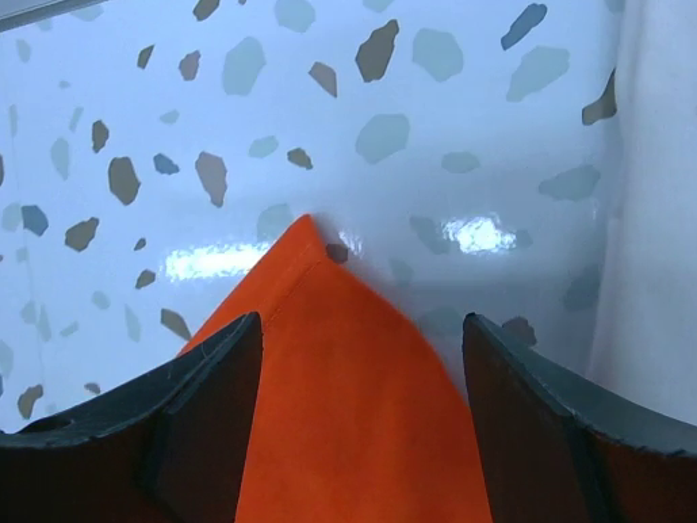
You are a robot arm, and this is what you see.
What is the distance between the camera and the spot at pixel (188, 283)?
Depth: 20.5 cm.

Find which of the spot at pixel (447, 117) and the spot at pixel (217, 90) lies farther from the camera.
It would be the spot at pixel (217, 90).

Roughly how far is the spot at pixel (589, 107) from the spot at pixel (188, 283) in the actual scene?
Roughly 15.2 cm in a straight line.

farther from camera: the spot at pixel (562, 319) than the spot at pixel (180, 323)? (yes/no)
No

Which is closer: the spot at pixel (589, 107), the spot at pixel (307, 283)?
I'd say the spot at pixel (589, 107).

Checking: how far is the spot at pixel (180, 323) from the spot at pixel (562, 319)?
They're about 13.9 cm apart.

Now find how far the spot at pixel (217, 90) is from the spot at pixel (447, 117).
Straight line: 8.5 cm.

